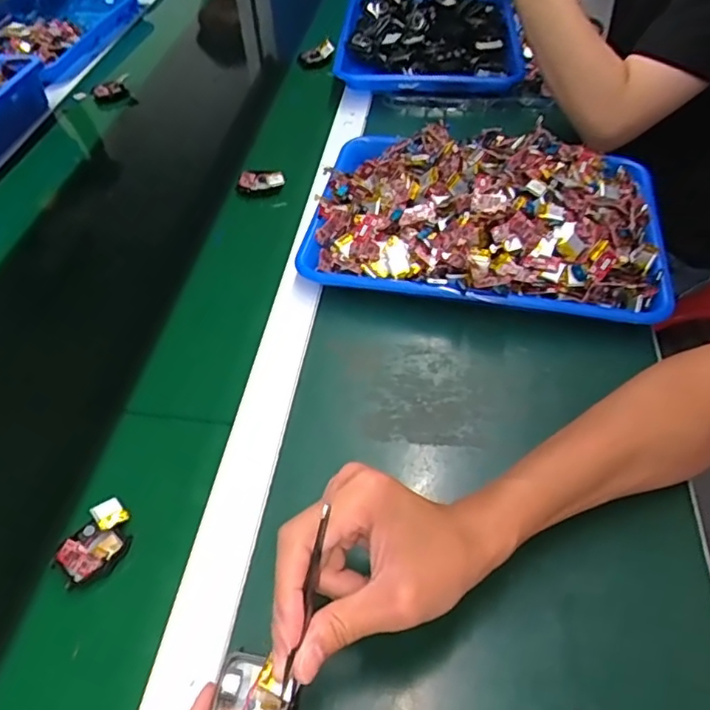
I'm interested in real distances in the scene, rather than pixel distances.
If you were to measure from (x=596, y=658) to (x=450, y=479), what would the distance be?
0.141 m

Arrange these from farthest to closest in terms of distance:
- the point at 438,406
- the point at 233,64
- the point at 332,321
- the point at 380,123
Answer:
the point at 233,64
the point at 380,123
the point at 332,321
the point at 438,406

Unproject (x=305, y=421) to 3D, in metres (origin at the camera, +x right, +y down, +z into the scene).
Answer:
(-0.039, 0.052, 0.462)

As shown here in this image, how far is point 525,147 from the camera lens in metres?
0.600

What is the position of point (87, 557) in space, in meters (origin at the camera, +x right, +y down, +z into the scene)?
(-0.178, 0.135, 0.394)

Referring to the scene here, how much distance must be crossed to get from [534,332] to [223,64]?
1874 millimetres

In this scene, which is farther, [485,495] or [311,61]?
[311,61]

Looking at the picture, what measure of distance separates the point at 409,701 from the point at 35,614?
9.61 inches

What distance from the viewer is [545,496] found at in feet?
1.138

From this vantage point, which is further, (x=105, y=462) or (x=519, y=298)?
(x=519, y=298)

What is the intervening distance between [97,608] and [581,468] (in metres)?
0.323

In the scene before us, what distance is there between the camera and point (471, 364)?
0.499 metres

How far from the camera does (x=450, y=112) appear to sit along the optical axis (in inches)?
30.63

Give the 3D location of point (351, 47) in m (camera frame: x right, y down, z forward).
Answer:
(-0.005, -0.422, 0.812)

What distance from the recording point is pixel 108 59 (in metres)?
0.985

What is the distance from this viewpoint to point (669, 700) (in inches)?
13.24

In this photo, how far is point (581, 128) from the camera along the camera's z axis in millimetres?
701

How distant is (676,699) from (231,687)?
9.84 inches

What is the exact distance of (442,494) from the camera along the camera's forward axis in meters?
0.425

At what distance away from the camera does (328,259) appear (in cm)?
56.7

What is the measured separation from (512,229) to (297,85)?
1.613 feet

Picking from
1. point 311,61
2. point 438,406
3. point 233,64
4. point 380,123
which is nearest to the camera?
point 438,406

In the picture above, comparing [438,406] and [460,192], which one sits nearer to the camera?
[438,406]
